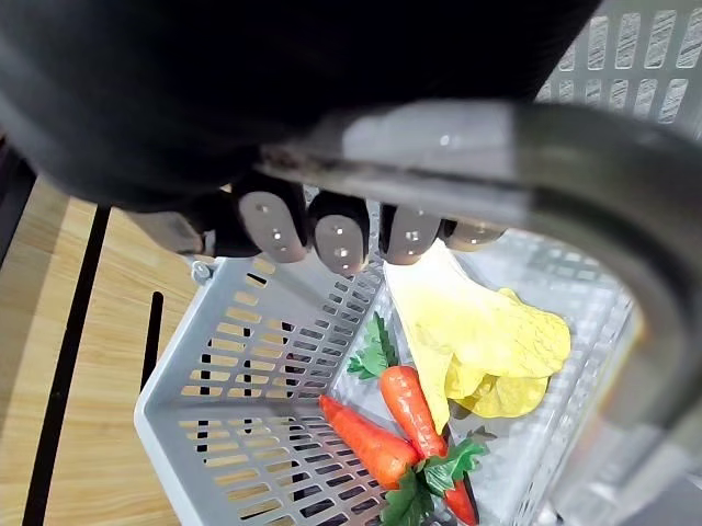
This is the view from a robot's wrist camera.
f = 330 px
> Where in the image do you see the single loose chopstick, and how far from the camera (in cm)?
not found
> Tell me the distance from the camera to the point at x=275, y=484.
about 25.0 cm
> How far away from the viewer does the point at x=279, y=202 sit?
about 8.0 cm
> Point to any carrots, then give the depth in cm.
x=411, y=410, 30.3 cm
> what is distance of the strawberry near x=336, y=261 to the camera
not in this picture
